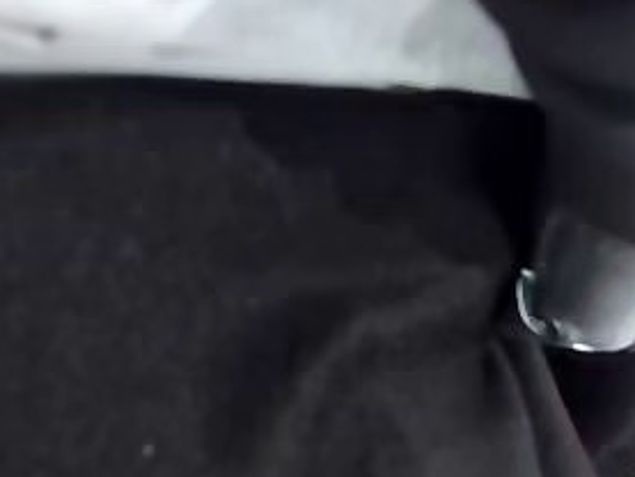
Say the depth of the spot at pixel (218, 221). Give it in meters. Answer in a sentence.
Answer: Its depth is about 0.078 meters.
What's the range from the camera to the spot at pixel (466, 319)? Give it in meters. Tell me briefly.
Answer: Around 0.091 meters.
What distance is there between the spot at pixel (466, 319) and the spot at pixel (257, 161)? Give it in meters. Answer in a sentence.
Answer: The distance is about 0.035 meters.
